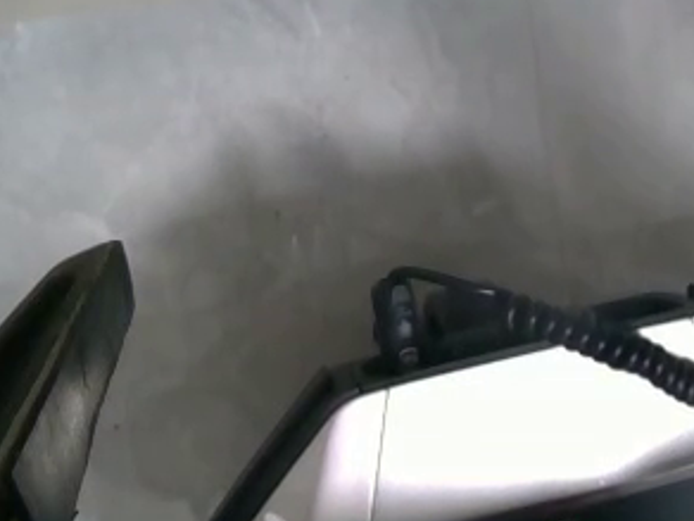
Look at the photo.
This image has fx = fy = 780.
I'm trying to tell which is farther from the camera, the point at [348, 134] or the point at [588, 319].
point at [348, 134]
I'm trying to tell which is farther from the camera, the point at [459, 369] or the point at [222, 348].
point at [222, 348]
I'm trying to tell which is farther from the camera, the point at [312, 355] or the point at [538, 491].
point at [312, 355]
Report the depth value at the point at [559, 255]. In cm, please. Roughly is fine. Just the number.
65
